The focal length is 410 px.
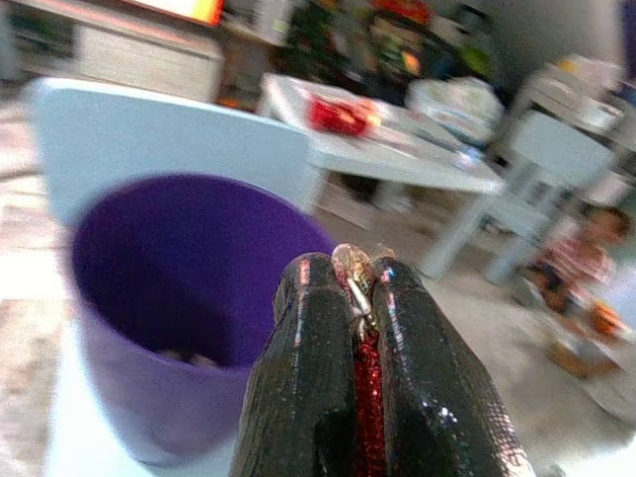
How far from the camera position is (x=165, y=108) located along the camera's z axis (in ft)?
1.746

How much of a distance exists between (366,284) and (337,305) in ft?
0.065

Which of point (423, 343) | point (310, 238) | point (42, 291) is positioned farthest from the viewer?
point (42, 291)

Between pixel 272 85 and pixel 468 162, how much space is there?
65.4 cm

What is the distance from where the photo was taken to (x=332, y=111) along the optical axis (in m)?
1.081

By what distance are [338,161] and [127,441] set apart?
758mm

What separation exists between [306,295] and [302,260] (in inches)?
0.73

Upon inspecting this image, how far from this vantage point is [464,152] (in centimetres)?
127.4

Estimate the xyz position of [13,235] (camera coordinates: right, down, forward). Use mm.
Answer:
(-791, -8, 1071)

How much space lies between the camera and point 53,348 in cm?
89.8

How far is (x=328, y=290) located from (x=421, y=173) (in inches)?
45.01

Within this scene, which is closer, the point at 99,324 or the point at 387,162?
the point at 99,324

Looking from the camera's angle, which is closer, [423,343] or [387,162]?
[423,343]

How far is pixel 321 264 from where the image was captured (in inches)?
3.49

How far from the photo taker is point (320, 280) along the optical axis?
0.081m

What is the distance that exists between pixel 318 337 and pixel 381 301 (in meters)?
0.018

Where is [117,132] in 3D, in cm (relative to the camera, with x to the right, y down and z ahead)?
(-25.5, -13.6, 52.4)

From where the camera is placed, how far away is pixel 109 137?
0.523 m

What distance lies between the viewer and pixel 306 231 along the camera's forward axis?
520 mm

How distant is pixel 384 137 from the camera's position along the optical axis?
1254 millimetres

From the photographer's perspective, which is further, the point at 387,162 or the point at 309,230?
the point at 387,162

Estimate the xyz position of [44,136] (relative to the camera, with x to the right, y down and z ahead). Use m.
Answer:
(-0.329, -0.123, 0.494)

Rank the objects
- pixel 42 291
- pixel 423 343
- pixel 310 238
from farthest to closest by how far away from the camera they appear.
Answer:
pixel 42 291 > pixel 310 238 > pixel 423 343
